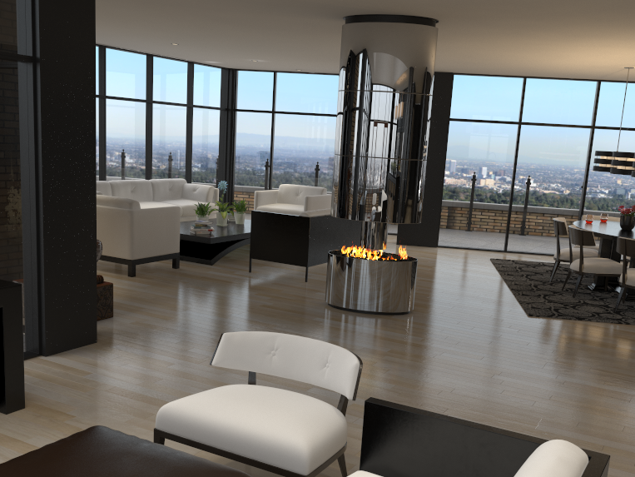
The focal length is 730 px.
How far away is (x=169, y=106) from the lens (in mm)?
12066

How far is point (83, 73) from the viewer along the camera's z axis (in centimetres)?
523

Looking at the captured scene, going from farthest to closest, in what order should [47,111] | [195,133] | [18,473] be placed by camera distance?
[195,133] > [47,111] > [18,473]

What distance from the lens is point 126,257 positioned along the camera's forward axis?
814 centimetres

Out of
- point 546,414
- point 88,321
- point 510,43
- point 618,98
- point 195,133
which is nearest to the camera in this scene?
point 546,414

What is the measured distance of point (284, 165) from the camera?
1344cm

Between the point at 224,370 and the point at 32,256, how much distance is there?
1.54m

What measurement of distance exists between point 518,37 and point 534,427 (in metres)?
4.58

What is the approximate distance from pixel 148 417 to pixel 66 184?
6.26 ft

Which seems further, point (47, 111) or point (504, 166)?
point (504, 166)

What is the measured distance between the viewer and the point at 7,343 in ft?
13.3

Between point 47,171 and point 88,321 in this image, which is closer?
point 47,171

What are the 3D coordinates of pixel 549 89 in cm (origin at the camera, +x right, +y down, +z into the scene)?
(357, -228, 1152)

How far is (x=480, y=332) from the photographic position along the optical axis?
6604 millimetres

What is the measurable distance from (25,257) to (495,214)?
27.5 feet

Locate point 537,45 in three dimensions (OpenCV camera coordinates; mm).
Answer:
(2356, -2061, 8070)

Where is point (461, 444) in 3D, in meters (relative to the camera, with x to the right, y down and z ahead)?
(0.47, 0.68, 2.37)

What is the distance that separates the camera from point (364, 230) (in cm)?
715

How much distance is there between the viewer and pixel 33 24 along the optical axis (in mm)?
4893

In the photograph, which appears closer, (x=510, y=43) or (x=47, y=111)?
(x=47, y=111)

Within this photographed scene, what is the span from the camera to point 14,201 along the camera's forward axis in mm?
4949

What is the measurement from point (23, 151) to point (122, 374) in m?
1.63

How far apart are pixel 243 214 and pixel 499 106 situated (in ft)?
14.4
